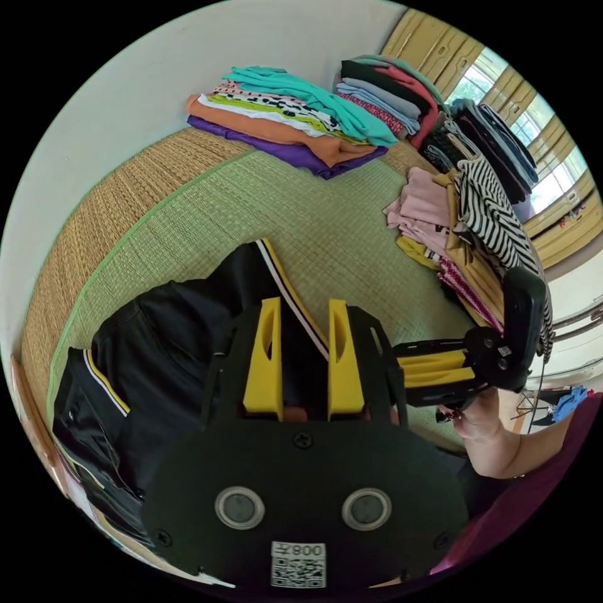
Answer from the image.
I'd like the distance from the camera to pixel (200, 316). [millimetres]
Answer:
215 mm
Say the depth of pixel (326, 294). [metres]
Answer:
0.268 m
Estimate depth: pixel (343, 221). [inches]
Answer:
12.5 in
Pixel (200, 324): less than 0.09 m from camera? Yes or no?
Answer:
No
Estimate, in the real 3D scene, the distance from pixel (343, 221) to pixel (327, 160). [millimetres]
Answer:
152 mm
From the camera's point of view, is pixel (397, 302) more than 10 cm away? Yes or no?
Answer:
Yes
